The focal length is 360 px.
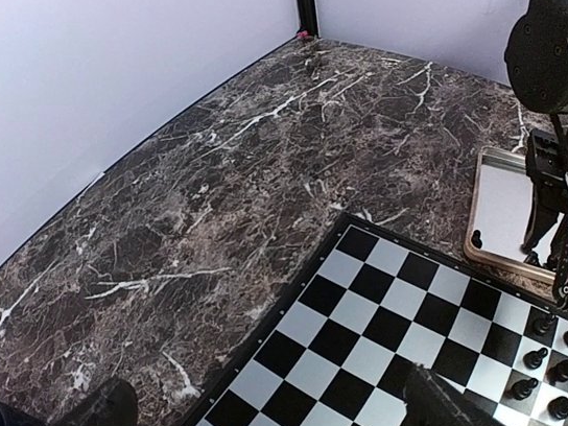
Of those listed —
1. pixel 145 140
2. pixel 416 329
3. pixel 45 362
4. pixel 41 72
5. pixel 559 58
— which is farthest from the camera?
pixel 145 140

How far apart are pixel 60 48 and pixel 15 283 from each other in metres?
0.322

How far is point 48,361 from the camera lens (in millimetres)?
300

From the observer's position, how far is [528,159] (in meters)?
0.235

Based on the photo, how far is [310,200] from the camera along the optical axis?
40.0 centimetres

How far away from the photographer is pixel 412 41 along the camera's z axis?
645 mm

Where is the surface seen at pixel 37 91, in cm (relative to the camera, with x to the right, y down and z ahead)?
(-33.0, -16.3, 38.2)

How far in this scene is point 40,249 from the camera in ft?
1.340

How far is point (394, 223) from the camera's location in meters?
0.362

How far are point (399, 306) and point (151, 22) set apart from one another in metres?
0.518

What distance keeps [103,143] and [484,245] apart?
1.750ft

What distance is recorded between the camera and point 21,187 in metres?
0.413

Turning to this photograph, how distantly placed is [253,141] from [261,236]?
166 millimetres

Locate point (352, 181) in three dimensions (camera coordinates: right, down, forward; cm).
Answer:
(7.9, -3.7, 41.0)

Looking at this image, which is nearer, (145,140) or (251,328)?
(251,328)

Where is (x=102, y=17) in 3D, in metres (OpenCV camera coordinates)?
(-0.255, -0.279, 0.411)

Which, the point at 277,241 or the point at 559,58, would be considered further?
the point at 277,241

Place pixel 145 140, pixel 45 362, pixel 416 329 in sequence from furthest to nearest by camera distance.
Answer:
pixel 145 140, pixel 45 362, pixel 416 329

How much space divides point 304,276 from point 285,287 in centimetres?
2.5

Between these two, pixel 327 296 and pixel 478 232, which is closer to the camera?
pixel 327 296

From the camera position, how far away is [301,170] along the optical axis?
433mm

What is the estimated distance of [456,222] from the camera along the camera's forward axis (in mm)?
350

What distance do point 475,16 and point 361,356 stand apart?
61.0 cm
